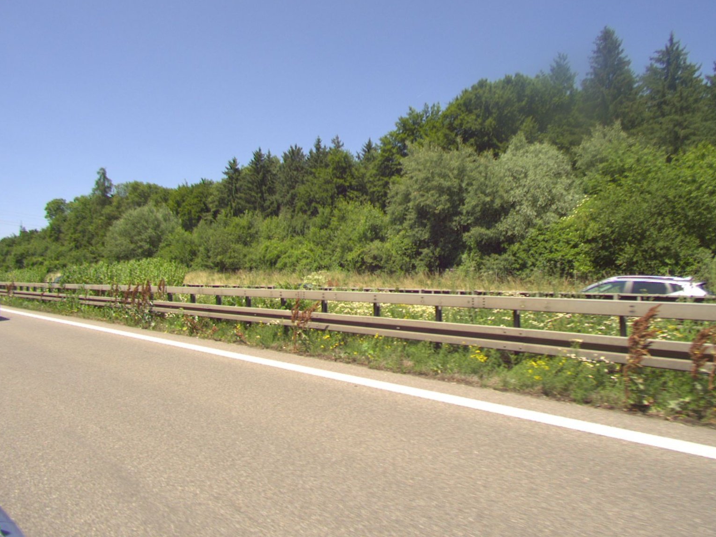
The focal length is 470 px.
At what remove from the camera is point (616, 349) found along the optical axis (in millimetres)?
5526

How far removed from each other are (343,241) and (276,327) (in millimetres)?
41980

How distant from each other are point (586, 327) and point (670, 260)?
2697cm

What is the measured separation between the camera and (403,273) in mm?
42062

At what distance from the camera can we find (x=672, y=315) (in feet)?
17.4

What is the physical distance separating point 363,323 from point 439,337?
1.62m

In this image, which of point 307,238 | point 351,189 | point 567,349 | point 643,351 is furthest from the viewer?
point 351,189

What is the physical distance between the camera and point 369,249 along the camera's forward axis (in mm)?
45787

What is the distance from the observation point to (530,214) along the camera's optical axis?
35254mm

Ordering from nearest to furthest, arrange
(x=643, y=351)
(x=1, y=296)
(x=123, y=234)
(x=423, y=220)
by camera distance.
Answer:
(x=643, y=351), (x=1, y=296), (x=423, y=220), (x=123, y=234)

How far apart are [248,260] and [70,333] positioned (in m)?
46.0

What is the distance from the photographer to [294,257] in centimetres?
5452

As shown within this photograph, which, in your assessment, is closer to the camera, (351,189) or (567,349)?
(567,349)

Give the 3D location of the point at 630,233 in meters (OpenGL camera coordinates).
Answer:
(17.51, 2.19, -30.37)

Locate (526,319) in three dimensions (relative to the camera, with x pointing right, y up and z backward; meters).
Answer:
(2.63, -0.77, -7.37)

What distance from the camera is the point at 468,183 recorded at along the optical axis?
129 feet

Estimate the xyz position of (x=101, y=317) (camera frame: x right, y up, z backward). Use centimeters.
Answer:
(-856, -159, -1554)

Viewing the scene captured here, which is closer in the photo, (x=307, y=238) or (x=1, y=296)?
(x=1, y=296)

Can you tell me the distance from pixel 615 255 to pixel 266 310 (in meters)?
27.3

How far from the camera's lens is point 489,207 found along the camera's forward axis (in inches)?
1427

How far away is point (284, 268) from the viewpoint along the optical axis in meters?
54.4

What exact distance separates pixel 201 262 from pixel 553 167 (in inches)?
1928

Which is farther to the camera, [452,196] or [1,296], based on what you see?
[452,196]
